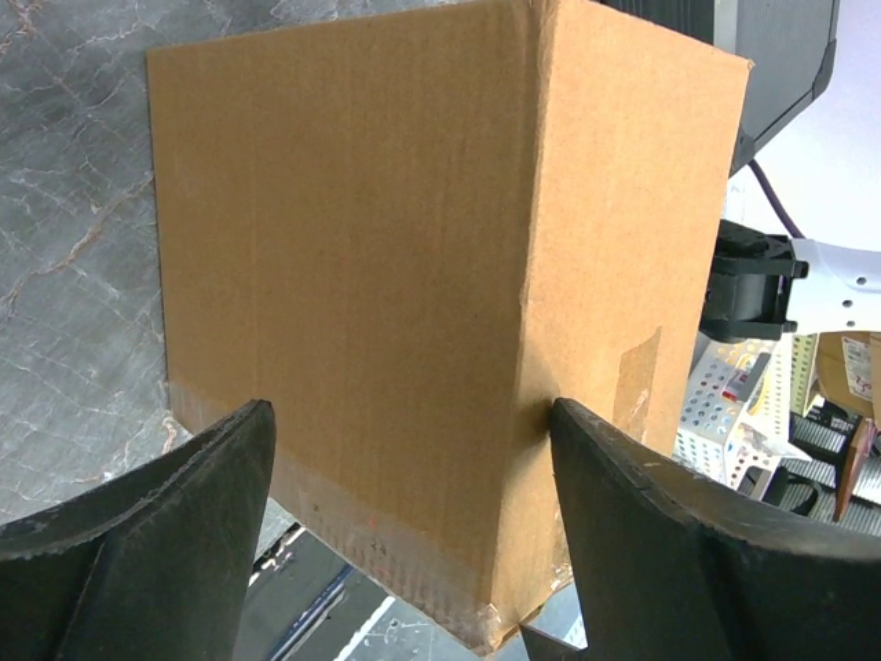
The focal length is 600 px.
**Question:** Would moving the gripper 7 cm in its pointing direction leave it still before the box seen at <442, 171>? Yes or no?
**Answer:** No

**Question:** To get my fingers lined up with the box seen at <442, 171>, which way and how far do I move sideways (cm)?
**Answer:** Right by 0.8 cm

